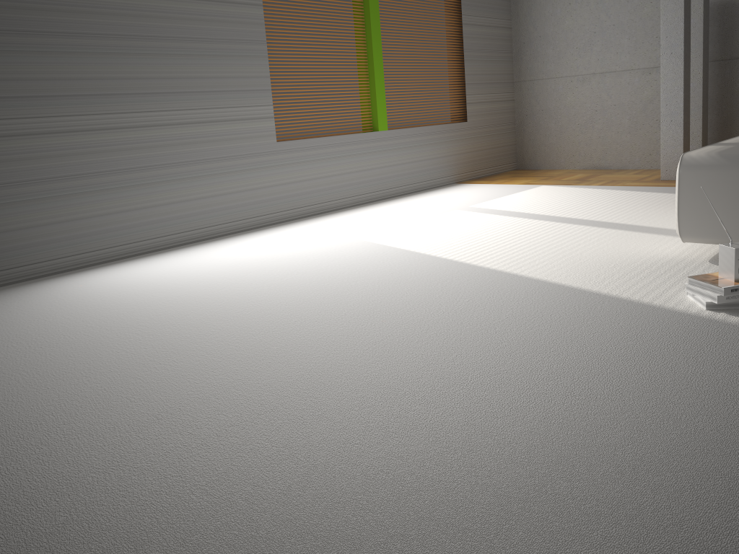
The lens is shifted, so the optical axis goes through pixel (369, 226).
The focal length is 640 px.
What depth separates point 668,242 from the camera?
139 inches

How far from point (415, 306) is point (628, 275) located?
1030 mm

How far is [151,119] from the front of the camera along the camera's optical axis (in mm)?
4370

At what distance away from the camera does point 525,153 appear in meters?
7.99

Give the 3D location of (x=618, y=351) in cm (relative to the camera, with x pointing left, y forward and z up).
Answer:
(-81, 208, -41)

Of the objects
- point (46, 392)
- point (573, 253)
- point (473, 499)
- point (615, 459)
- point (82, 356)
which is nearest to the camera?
point (473, 499)

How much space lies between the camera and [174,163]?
14.8 feet

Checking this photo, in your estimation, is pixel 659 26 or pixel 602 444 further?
pixel 659 26

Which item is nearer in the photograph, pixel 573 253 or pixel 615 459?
pixel 615 459

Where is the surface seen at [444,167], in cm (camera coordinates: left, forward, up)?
(-81, 694, 63)

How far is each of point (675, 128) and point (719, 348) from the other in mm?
4410

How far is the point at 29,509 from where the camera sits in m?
1.45

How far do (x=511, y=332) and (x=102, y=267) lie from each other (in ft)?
9.27

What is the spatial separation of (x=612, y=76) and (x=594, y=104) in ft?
1.17

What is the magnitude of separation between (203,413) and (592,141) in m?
6.52

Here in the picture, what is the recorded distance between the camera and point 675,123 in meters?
5.88

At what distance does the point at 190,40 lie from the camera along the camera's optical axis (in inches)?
180

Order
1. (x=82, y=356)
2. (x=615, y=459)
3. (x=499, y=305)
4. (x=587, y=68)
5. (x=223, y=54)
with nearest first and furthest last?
(x=615, y=459), (x=82, y=356), (x=499, y=305), (x=223, y=54), (x=587, y=68)

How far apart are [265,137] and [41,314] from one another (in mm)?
2443

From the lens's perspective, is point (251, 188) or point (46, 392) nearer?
point (46, 392)

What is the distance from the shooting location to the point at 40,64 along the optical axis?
3819 millimetres

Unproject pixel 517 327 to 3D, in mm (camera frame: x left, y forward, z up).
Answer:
(-549, 2373, -379)

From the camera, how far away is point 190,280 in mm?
3531
